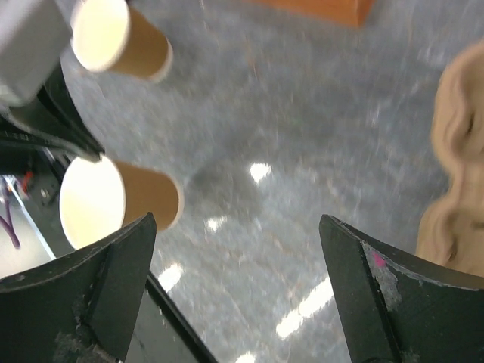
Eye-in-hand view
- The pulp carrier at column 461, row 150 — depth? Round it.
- 24 cm
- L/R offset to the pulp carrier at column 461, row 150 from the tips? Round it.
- 19 cm right
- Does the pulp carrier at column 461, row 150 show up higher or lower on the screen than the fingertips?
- higher
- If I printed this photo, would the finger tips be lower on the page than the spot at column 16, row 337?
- no
